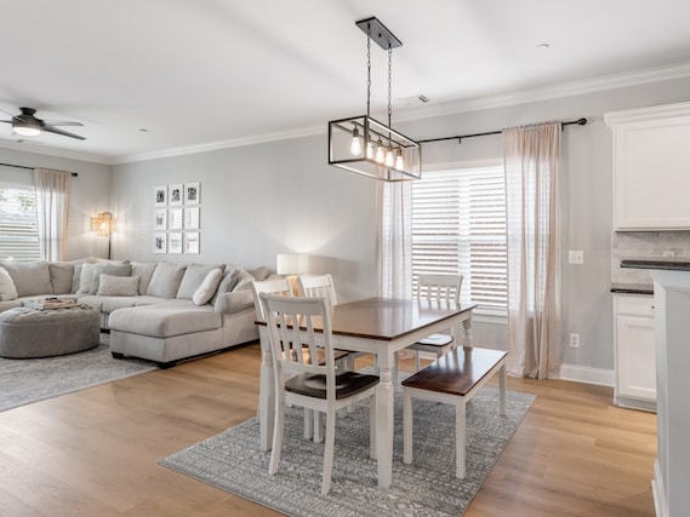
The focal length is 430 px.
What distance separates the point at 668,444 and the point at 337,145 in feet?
14.7

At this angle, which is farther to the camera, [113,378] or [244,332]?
[244,332]

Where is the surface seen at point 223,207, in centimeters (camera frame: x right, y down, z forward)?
(-175, -74, 629)

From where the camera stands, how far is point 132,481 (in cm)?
224

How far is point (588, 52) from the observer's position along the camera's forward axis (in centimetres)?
322

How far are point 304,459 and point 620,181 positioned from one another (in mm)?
3096

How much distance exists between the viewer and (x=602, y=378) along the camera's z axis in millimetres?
3765

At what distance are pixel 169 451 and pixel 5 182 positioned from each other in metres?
5.95

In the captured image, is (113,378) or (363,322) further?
(113,378)

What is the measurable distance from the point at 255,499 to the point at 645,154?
3.55 metres

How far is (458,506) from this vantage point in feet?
6.46

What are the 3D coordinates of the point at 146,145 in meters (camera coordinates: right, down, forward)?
(-3.01, -1.71, 6.64)

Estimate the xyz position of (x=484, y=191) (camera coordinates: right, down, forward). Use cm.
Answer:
(143, -68, 435)

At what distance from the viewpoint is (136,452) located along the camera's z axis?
2.57 m

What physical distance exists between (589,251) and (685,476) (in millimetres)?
2607

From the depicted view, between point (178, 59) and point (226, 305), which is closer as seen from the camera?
point (178, 59)

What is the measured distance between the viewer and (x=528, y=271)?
4003mm

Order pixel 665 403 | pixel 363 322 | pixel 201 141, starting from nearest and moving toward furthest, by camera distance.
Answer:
pixel 665 403
pixel 363 322
pixel 201 141

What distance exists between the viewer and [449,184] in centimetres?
454

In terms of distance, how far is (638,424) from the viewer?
290cm

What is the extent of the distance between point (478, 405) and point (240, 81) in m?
3.46

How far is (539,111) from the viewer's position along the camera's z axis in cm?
404

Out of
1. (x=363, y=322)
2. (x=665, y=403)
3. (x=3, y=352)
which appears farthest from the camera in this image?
(x=3, y=352)
